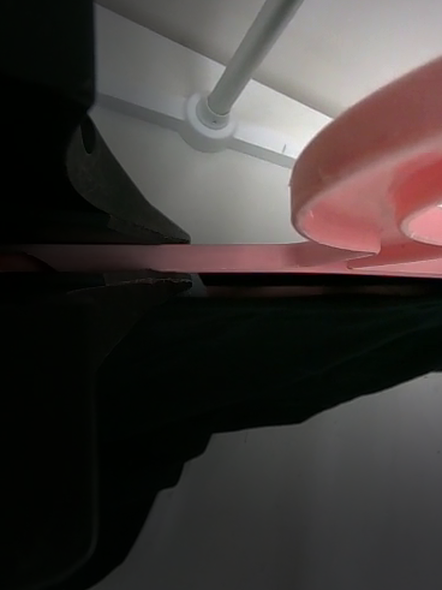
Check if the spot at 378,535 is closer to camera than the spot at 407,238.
No
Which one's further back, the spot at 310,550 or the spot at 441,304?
The spot at 310,550
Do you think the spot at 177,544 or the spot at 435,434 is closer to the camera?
The spot at 177,544
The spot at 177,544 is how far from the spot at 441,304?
317 millimeters
